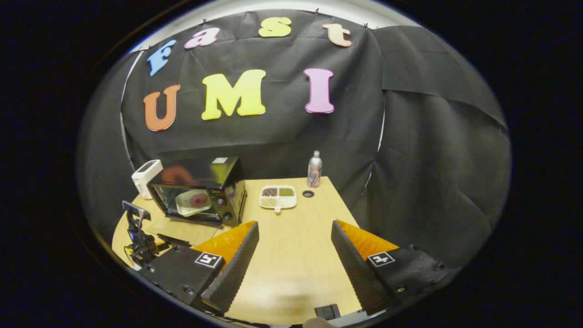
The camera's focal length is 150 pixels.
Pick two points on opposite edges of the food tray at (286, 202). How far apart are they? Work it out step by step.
True size ≈ 15.8 cm
Edges: (259, 199), (296, 199)
Size in pixels = 296 − 259 = 37 px
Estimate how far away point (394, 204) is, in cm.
70.2
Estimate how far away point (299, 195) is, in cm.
64.2
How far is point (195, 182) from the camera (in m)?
0.375
